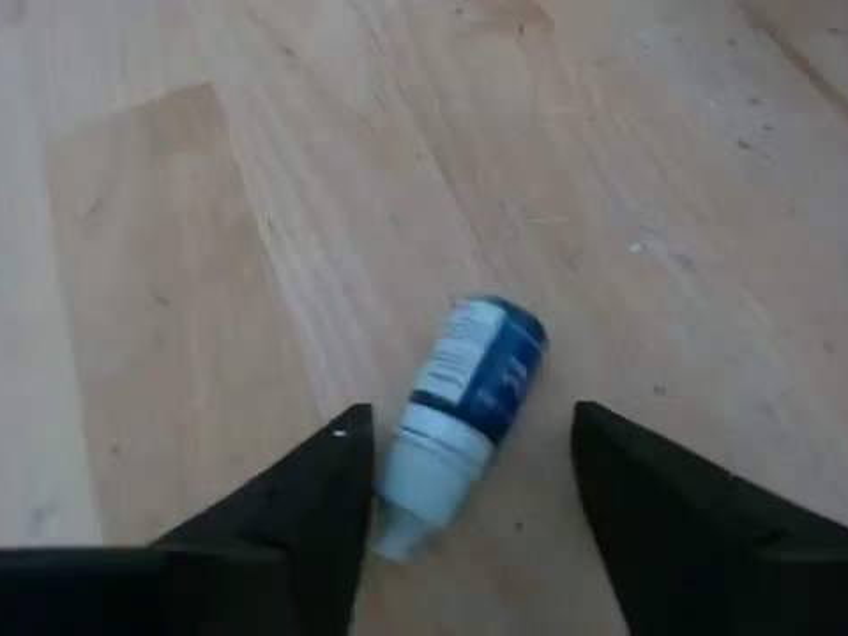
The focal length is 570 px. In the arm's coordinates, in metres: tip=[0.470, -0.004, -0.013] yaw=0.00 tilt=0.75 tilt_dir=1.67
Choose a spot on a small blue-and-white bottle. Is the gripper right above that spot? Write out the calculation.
Small blue-and-white bottle: at (470, 384)
Where the gripper would land: (470, 423)
Gap right in the image ≈ 0.000 m
Gap up in the image ≈ 0.000 m
Image right, in the arm's axes = (cos(yaw), sin(yaw)) = (cos(0.00), sin(0.00)) = (1.000, 0.000)
Image up, in the arm's axes = (-sin(yaw), cos(yaw)) = (0.000, 1.000)
Move = gap right · image right + gap up · image up = 0.000 · (1.000, 0.000) + 0.000 · (0.000, 1.000) = (0.000, 0.000) m
Target = tip + move = (0.470, -0.004) + (0.000, 0.000) = (0.470, -0.004) m
Length of the move = √(0.000² + 0.000²) = 0.000 m
Lined up (within 0.02 m)? 0.000 < 0.02, so yes
